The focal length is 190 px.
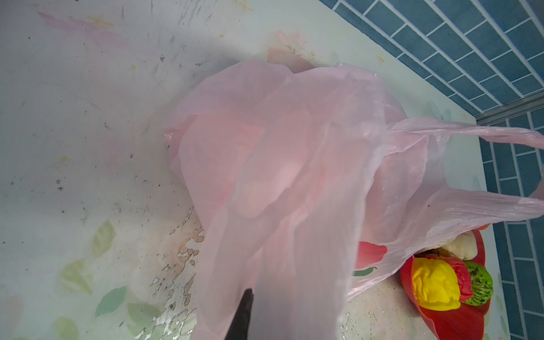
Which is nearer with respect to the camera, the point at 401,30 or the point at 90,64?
the point at 90,64

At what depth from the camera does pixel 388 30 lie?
0.44 meters

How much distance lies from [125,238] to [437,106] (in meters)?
0.73

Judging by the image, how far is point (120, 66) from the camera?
21.2 cm

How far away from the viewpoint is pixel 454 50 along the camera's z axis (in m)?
0.46

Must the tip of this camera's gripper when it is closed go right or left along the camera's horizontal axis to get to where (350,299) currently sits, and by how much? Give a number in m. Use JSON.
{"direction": "right", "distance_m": 0.129}

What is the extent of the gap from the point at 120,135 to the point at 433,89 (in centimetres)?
71.9

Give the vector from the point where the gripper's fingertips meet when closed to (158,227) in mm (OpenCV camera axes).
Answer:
(-110, -11, 106)

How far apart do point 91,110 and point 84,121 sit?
0.01 m

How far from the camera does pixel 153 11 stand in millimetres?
238

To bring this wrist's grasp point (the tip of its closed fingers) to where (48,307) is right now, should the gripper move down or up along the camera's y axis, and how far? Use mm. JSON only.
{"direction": "down", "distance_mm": 43}

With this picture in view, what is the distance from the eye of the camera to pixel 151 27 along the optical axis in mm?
233

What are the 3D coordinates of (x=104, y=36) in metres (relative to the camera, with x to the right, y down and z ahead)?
(-0.176, -0.154, 0.210)

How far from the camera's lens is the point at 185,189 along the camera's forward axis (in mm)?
217

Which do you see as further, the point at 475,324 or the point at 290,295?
the point at 475,324

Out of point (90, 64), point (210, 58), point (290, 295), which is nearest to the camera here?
point (290, 295)

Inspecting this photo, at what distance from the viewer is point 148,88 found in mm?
220

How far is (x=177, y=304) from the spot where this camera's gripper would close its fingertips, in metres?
0.15

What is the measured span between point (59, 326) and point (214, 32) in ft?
1.13

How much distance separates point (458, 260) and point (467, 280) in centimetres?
2.8

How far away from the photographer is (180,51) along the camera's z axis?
9.56 inches

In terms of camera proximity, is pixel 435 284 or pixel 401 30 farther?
pixel 401 30

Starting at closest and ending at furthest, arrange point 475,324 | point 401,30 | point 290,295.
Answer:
1. point 290,295
2. point 475,324
3. point 401,30

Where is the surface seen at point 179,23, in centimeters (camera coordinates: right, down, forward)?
(-11.1, -19.8, 24.9)

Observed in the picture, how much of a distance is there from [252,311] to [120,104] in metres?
0.24

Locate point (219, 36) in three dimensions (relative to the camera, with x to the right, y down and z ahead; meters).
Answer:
(-0.064, -0.197, 0.271)

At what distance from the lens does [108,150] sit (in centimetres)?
19.4
